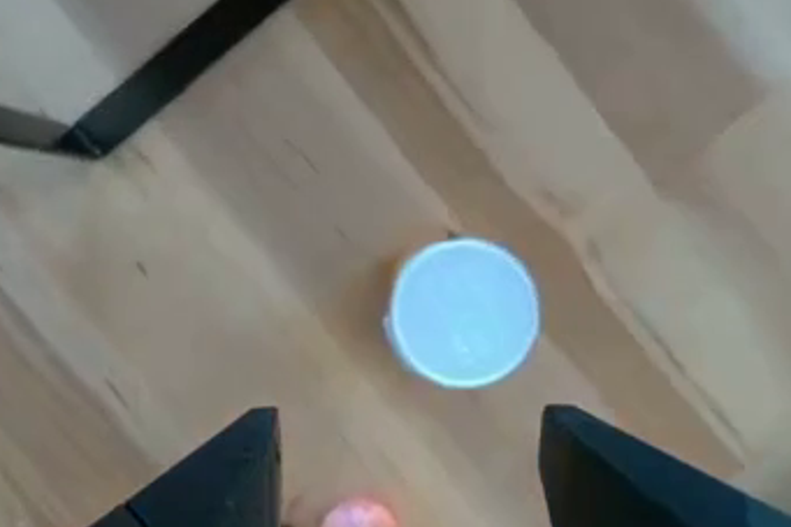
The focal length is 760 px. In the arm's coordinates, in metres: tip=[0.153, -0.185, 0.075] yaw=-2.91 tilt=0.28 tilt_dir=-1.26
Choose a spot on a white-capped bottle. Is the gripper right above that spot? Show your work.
White-capped bottle: pixel (465, 316)
Spot straight below the gripper: (398, 351)
Error right in the image: about 0.009 m
Error up in the image: about 0.015 m
Image right, in the arm's axes = (cos(yaw), sin(yaw)) = (cos(-2.91), sin(-2.91)) = (-0.973, -0.230)
Image up, in the arm's axes = (-sin(yaw), cos(yaw)) = (0.230, -0.973)
Move = error right * image right + error up * image up = 0.009 * (-0.973, -0.230) + 0.015 * (0.230, -0.973) = (-0.005, -0.017) m
New position = tip + move = (0.153, -0.185) + (-0.005, -0.017) = (0.148, -0.202) m
Length of the move = sqrt((-0.005)^2 + (-0.017)^2) = 0.018 m
Lined up (within 0.02 m)? 0.018 < 0.02, so yes
